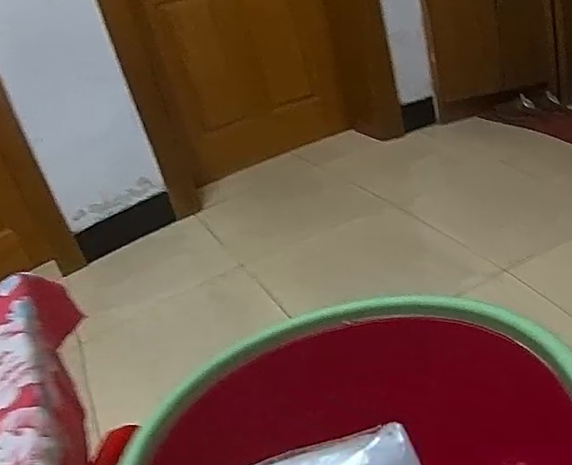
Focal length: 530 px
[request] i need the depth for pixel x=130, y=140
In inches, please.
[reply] 66.9 inches
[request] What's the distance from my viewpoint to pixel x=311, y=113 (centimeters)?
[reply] 220.9 centimeters
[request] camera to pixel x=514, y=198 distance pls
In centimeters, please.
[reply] 150.2 centimeters
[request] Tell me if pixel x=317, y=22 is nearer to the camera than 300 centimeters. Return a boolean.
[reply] true
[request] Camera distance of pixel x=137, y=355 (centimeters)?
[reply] 123.0 centimeters
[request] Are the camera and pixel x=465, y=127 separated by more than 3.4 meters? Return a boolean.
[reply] false
